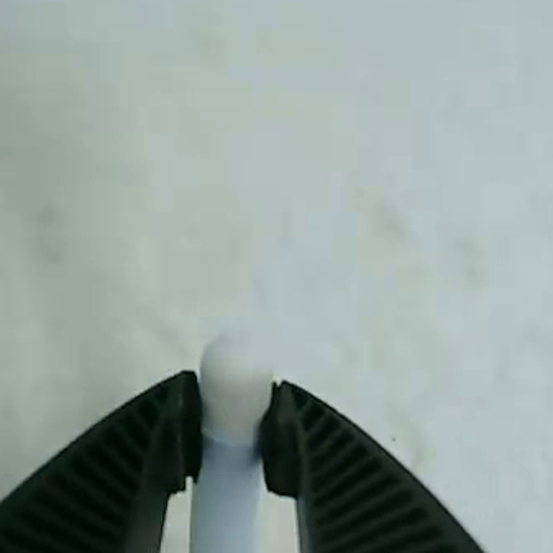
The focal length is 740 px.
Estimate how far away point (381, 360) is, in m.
0.216
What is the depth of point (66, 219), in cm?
21.3
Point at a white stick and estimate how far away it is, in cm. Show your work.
Pixel: (237, 378)
Endpoints: (192, 521), (255, 525)
Span in the image = sqrt((255 - 192)^2 + (525 - 521)^2) = 63 px
Real span: about 1.2 cm
Distance from the camera = focal length * real span / span in the image = 740 * 1.2 / 63 = 14.1 cm
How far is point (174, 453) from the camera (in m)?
0.122
